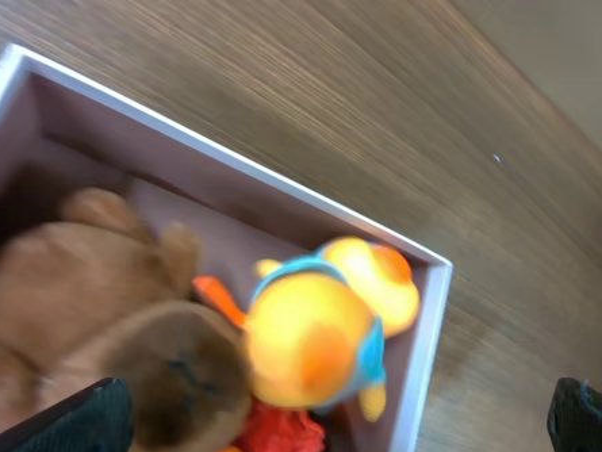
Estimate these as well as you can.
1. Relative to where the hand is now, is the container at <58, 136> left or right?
Left, no doubt.
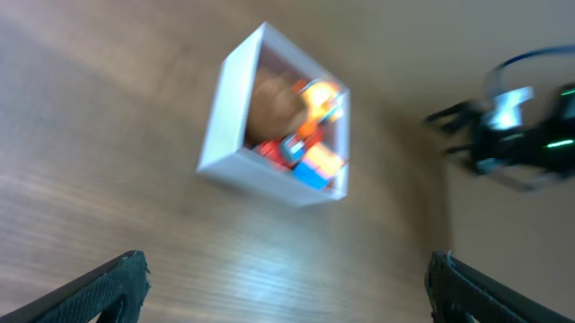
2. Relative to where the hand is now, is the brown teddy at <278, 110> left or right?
Left, no doubt.
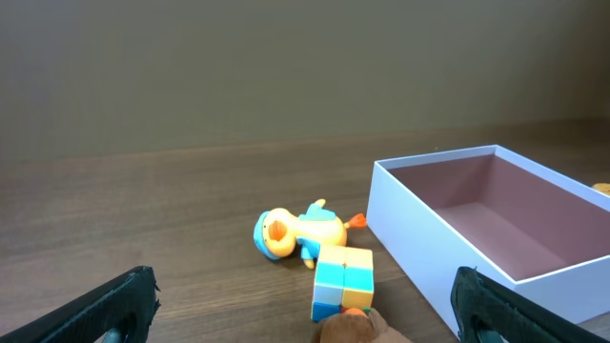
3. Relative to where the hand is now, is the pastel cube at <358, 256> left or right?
Right, no doubt.
